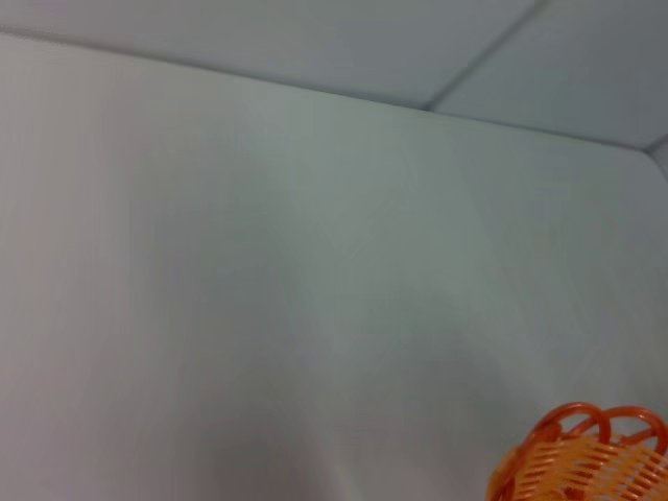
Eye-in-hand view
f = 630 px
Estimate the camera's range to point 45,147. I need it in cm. I'd say 30.8 centimetres.
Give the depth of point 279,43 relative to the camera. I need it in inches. Somewhere near 15.9 inches.
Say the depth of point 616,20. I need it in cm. I'd say 50.8 centimetres.
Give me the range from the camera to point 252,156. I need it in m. Somewhere near 0.385 metres.
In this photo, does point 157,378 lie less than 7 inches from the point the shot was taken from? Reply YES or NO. NO
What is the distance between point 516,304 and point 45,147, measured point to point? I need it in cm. Best guess: 33.3 centimetres.
